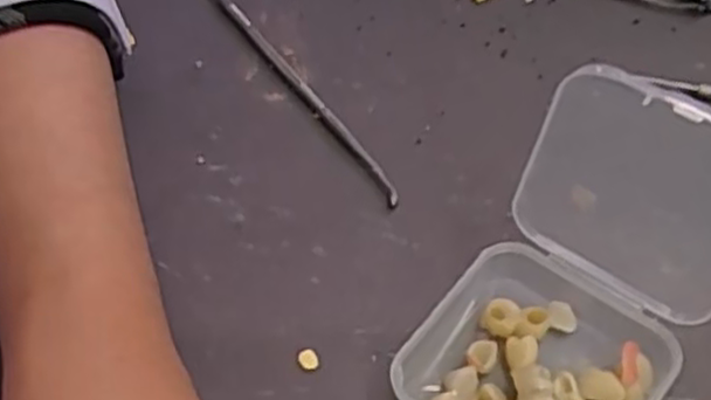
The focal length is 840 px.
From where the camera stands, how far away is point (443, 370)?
0.22 meters

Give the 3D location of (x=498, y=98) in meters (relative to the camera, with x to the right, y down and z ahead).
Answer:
(0.049, -0.035, 0.288)

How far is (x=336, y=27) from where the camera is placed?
0.31 m

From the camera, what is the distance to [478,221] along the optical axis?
25.5 centimetres

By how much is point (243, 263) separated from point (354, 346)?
0.04 metres

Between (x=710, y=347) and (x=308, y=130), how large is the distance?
13.9cm

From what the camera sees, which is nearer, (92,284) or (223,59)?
(92,284)

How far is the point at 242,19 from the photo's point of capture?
314mm

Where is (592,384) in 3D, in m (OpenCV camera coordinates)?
(0.060, 0.046, 0.213)

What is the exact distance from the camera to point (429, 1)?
32.0 centimetres

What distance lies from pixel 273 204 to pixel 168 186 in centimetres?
3.4

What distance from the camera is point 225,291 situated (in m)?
0.24

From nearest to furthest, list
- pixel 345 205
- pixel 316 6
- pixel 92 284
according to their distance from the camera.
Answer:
1. pixel 92 284
2. pixel 345 205
3. pixel 316 6

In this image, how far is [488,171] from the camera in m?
0.27

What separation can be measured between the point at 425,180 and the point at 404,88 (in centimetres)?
4.2

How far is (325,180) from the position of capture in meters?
0.27

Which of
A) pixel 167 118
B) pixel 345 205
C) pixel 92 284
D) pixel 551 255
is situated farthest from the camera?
pixel 167 118

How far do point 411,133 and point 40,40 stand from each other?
119 mm

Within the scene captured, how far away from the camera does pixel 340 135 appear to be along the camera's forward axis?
0.909ft

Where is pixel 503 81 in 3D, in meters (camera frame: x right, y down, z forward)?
(0.052, -0.042, 0.294)

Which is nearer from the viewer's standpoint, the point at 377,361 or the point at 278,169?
the point at 377,361

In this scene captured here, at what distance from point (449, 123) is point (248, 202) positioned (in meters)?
0.07

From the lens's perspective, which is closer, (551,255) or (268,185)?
(551,255)
